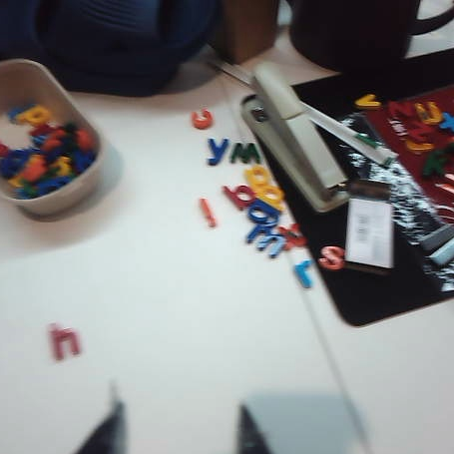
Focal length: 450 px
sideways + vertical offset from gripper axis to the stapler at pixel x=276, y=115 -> 5.5cm right and 4.6cm down.
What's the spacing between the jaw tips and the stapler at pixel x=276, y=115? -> 38.1cm.
